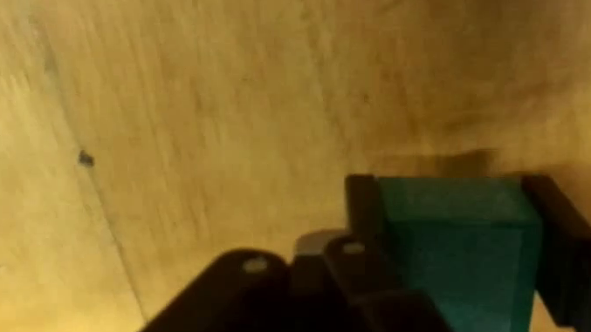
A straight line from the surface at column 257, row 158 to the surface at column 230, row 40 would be 4.2cm long.
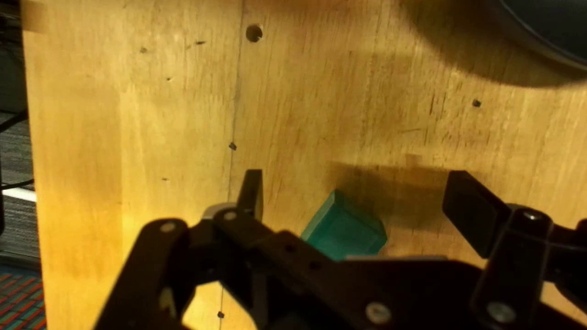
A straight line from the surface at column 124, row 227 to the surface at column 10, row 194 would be 151.7cm long.
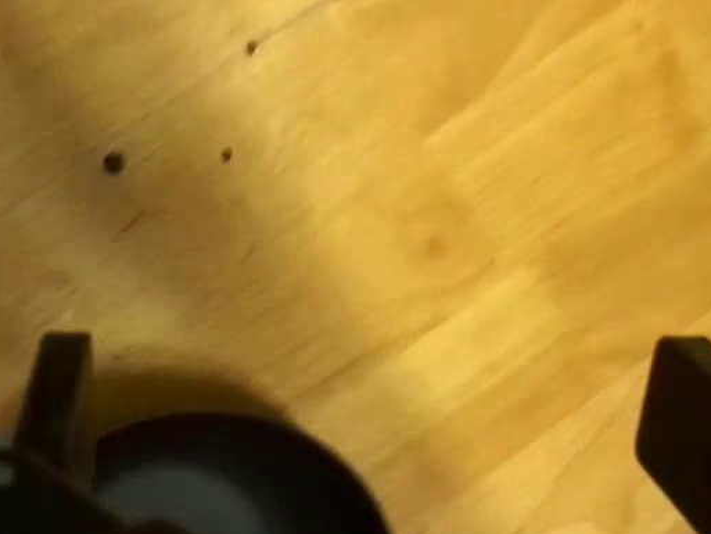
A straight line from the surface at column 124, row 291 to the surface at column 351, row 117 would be 13.6cm long.
